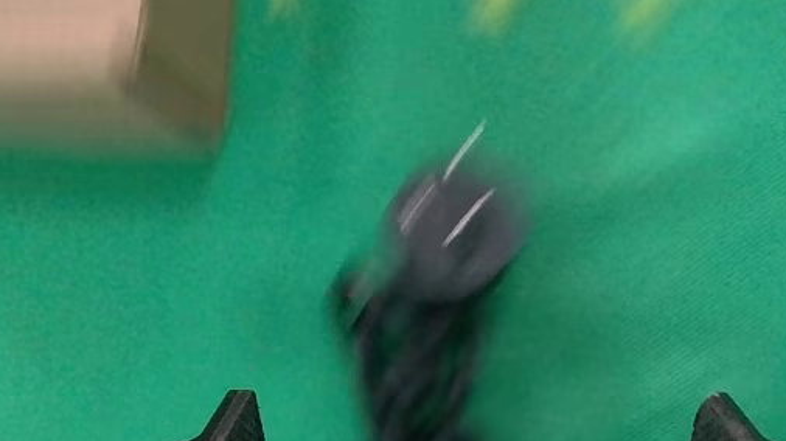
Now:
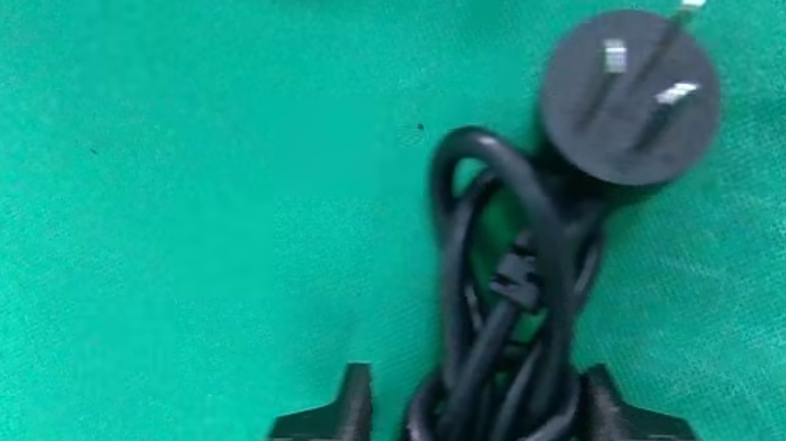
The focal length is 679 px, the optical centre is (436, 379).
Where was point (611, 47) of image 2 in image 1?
moved
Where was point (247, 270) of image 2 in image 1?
[193, 339]
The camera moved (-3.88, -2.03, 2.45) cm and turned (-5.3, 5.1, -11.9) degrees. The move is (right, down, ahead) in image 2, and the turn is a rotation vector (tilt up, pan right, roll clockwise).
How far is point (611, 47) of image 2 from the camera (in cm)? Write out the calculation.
Same point in image 1: it moved, so can't triangulate
Depth: about 12.9 cm
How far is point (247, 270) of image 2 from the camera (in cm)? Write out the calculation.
Same point in image 1: (193, 339)
Lens distortion: small
With the camera's turn undone = (193, 339) rotated by (5.3, -5.1, 11.9) degrees = (140, 215)
Shift in x = 140 - 247 = -107 px
Pixels from centre = 140 - 436 = -296 px
Depth = (focal length * move right - pixels from centre * move ahead) / shift = (679 * (-3.88) - (-296) * 2.45) / (-107) = (-2634.52 - (-725.2)) / (-107) = -1909.32 / (-107) = 17.8 cm
